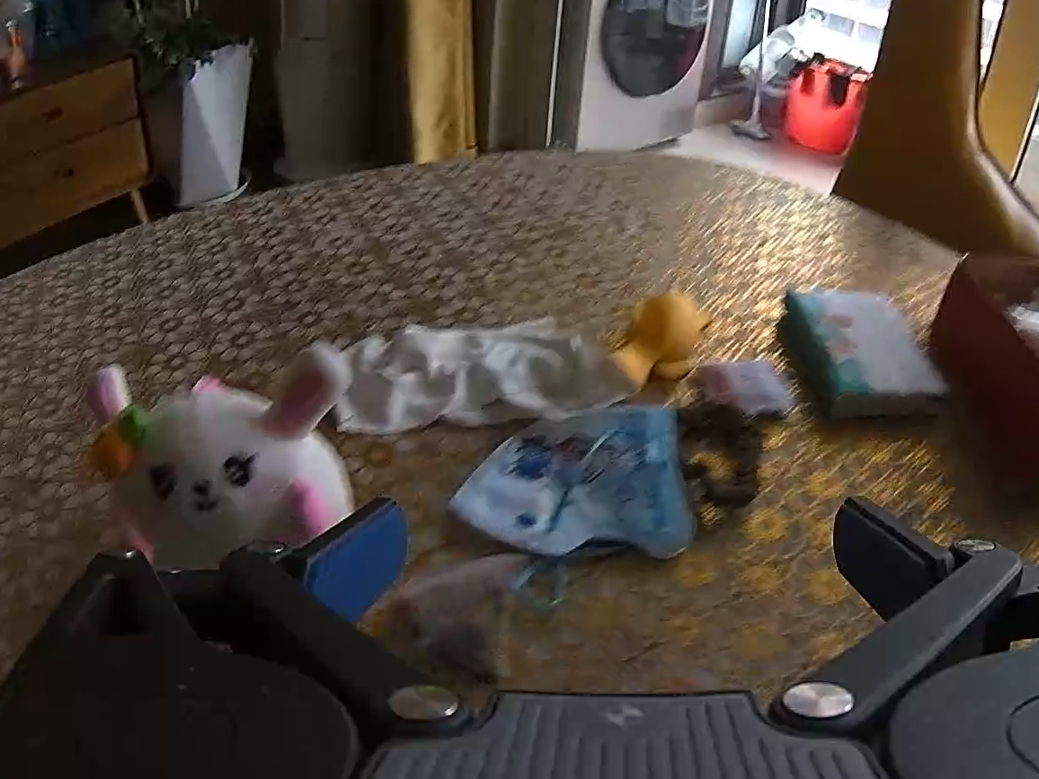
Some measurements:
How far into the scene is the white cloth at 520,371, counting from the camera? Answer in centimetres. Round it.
It's roughly 39 cm from the lens.
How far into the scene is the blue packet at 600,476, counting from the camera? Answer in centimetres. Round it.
It's roughly 33 cm from the lens.
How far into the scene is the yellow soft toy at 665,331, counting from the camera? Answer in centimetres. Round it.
It's roughly 41 cm from the lens.
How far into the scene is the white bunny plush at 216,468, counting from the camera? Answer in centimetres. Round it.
It's roughly 22 cm from the lens.
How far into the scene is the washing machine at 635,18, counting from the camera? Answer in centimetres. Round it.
It's roughly 181 cm from the lens.
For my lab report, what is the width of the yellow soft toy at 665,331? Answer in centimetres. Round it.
Just about 4 cm.
